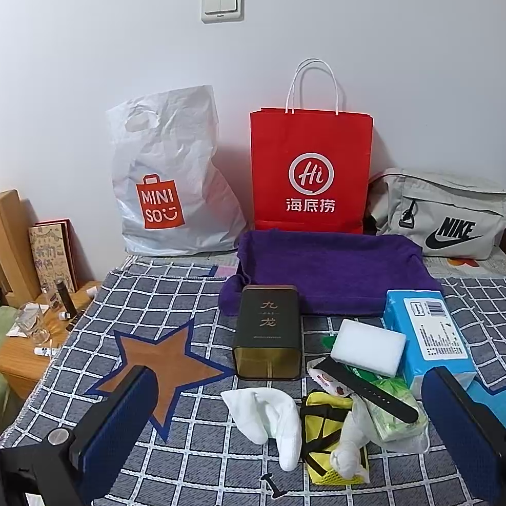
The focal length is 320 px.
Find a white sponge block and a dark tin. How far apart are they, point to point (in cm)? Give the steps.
White sponge block: pixel (368, 347), depth ≈ 35.4 cm
Dark tin: pixel (268, 333), depth ≈ 36.7 cm
Gap in the image plane ≈ 11.7 cm
Depth gap = 36.7 − 35.4 = 1.3 cm
Total distance = √(gap in the image plane² + depth gap²) = √(11.7² + 1.3²) = 11.8 cm
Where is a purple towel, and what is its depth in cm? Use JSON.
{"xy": [332, 266], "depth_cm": 59.8}
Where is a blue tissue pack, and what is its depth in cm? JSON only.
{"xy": [429, 333], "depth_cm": 37.6}
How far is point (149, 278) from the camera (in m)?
0.544
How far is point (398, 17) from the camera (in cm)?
48.3
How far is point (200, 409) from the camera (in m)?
0.341
